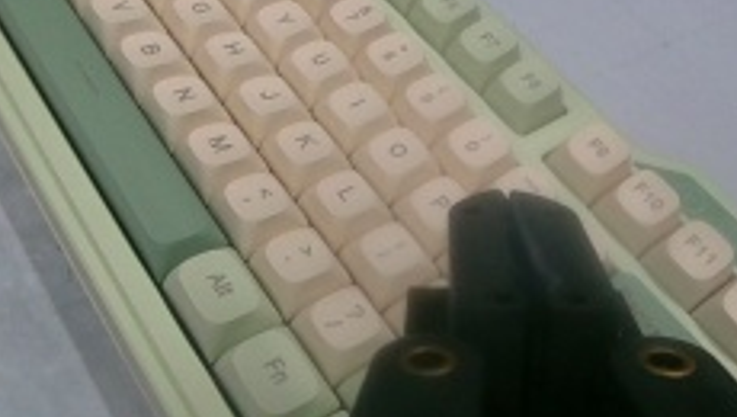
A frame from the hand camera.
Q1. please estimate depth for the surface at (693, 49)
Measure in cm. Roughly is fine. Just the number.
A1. 28

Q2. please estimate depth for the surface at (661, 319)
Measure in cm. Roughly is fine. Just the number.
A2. 16

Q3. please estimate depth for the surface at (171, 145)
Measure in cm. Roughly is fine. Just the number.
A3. 18

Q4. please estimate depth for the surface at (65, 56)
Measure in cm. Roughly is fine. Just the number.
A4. 19

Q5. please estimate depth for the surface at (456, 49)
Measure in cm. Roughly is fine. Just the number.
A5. 21

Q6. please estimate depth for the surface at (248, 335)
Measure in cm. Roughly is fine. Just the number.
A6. 15

